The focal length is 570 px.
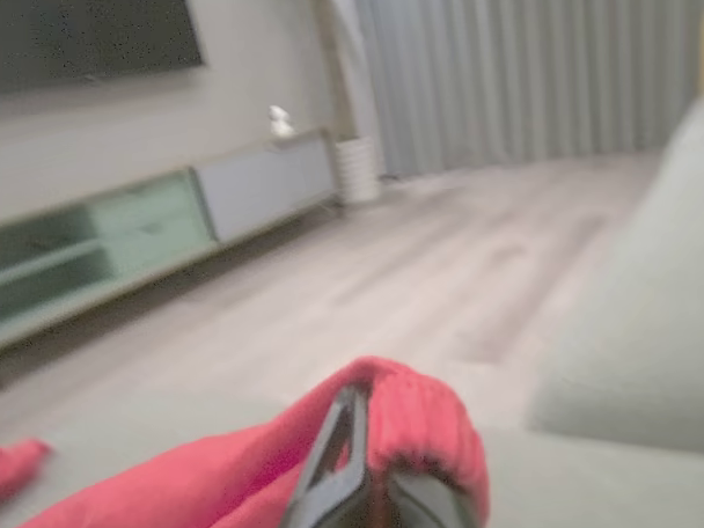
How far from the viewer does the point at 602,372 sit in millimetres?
475

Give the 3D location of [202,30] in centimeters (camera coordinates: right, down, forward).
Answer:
(-70.4, -108.7, 291.5)

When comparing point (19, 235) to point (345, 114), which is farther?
point (345, 114)

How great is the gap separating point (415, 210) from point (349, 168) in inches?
20.63

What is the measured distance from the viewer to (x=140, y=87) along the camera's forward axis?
2.644 meters

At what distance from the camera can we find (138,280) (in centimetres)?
220.3

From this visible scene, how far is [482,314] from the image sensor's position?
1.525 m

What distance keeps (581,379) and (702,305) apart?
134 millimetres

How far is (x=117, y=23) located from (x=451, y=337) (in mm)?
1939

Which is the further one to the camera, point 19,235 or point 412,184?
point 412,184

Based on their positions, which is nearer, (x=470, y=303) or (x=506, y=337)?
(x=506, y=337)

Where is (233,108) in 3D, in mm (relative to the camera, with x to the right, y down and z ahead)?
(-592, -768, 3047)

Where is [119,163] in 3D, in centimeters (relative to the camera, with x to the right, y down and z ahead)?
(-97.8, -41.3, 253.9)

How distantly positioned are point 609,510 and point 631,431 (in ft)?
0.665

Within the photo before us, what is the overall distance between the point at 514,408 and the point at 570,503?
801 mm

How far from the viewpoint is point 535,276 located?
1702 millimetres

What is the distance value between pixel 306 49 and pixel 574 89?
1.561m

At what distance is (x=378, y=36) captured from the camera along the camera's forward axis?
4021mm

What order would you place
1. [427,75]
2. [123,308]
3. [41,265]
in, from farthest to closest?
[427,75] → [123,308] → [41,265]

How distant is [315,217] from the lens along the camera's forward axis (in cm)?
349.2

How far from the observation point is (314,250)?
268.2 centimetres

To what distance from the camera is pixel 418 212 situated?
2.996m

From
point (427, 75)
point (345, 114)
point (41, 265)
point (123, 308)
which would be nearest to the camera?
point (41, 265)
